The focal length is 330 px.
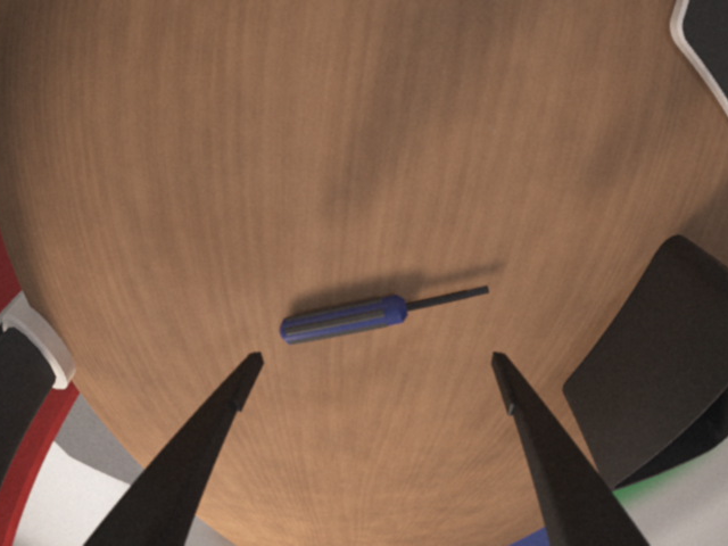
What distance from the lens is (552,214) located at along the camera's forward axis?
5.11 inches

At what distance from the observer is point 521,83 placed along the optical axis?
0.330 ft

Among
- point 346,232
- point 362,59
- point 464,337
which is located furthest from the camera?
point 464,337

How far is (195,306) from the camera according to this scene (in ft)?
0.535

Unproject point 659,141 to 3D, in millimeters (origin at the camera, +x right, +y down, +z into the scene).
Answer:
(143, -66, 104)

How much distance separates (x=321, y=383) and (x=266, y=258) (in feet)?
0.296

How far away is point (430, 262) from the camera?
0.145 metres

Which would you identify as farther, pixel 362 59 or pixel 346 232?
pixel 346 232

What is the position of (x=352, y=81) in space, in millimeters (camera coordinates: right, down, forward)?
(-6, -70, 105)

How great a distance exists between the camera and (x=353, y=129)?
115mm

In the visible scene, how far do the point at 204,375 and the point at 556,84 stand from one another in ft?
0.832

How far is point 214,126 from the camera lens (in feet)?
0.373

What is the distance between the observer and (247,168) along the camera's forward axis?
12.4 centimetres

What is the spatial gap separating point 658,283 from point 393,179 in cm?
16.2

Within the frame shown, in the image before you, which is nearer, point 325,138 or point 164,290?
point 325,138

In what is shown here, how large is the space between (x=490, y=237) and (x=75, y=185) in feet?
0.709

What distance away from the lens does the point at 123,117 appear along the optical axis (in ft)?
0.355
